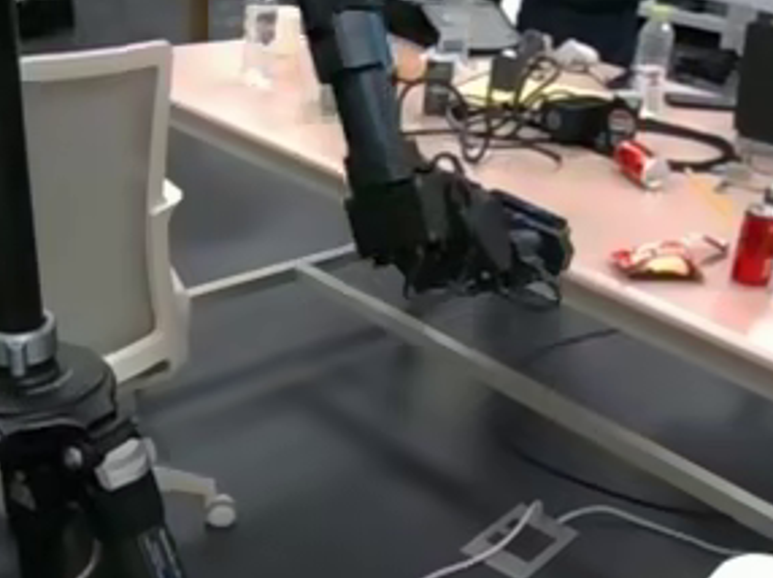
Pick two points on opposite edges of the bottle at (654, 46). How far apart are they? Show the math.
Actual span ≈ 21.9 cm
Endpoints: (644, 114), (661, 8)
Span in pixels = √((661 − 644)² + (114 − 8)²) = 107 px
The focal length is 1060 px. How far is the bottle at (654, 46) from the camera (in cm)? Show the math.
Distance from the camera = focal length × actual span ÷ span in pixels = 1060 × 21.9 ÷ 107 = 217.0 cm
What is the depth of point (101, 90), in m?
1.54
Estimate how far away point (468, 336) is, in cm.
290.0
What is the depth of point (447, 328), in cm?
296.0
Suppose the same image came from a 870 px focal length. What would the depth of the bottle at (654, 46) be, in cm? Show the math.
Distance from the camera = focal length × actual span ÷ span in pixels = 870 × 21.9 ÷ 107 = 178.1 cm
